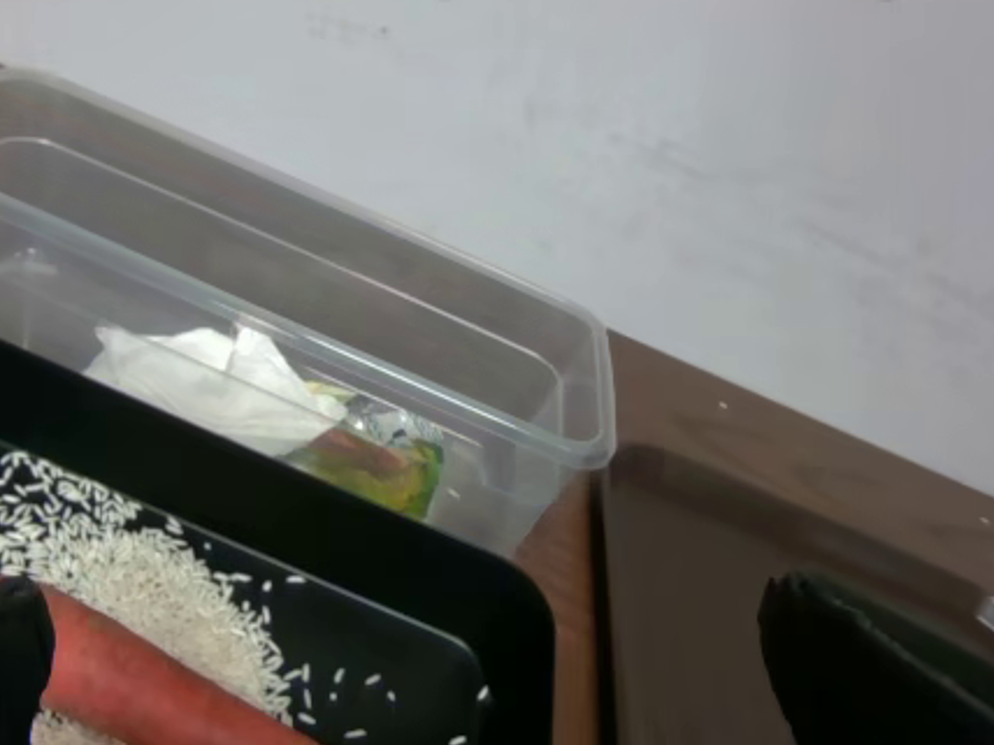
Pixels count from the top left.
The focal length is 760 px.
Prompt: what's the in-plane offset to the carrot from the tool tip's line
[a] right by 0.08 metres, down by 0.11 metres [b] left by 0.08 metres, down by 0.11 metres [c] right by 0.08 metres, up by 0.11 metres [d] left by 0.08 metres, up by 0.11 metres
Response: [b]

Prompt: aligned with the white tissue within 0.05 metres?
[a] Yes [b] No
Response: [b]

